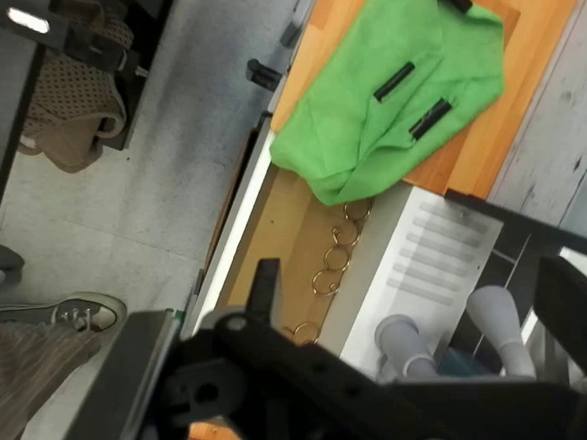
Camera-to-basin near (360,280) range? Roughly is fine. about 0.54 meters
What depth does the camera see the spot at pixel (520,136) at? Roughly is fine. about 0.48 meters
What's the z-distance of the wooden counter near (486,149) from the camera? Roughly is fine. about 0.48 meters
Which is further into the scene, the white drainboard near (411,273) or the spot at pixel (9,82)? the white drainboard near (411,273)
Say which is more distant from the camera: the pale floor near (84,228) or the spot at pixel (402,235). the pale floor near (84,228)
Any idea how far the basin near (360,280) is from the pale floor near (84,228)? Roughly is fine. about 0.75 meters
Could you work out the distance between the wooden counter near (486,149) and the white drainboard near (411,273)? Roughly is fine. about 0.16 meters
depth from camera for the spot at pixel (154,86)
Roughly is fine. about 1.01 meters
